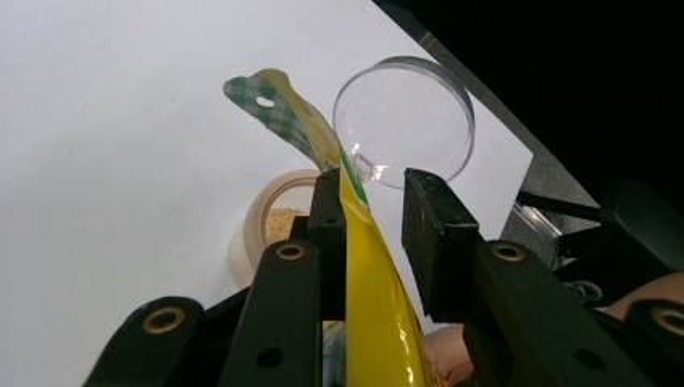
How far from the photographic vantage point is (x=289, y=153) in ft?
1.07

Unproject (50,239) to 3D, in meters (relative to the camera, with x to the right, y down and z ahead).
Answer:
(-0.195, 0.030, 0.232)

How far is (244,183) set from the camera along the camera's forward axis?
0.30 meters

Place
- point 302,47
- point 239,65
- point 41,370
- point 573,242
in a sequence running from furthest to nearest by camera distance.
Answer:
point 573,242 > point 302,47 > point 239,65 > point 41,370

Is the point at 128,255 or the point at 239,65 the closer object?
the point at 128,255

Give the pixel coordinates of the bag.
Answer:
[371, 282]

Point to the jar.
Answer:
(278,221)

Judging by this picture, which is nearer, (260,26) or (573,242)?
(260,26)

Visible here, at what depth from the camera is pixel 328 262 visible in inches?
3.23

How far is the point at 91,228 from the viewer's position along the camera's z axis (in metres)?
0.24

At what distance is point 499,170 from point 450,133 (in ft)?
0.92

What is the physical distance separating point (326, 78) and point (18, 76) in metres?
0.25

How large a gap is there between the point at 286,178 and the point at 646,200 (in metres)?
0.39

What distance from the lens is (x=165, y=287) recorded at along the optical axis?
0.25 m

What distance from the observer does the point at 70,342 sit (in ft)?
0.72

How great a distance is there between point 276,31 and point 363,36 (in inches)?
4.24

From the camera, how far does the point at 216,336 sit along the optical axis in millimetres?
68

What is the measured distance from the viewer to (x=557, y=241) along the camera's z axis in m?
1.40

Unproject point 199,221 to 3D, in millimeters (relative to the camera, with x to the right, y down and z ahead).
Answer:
(-112, 22, 274)
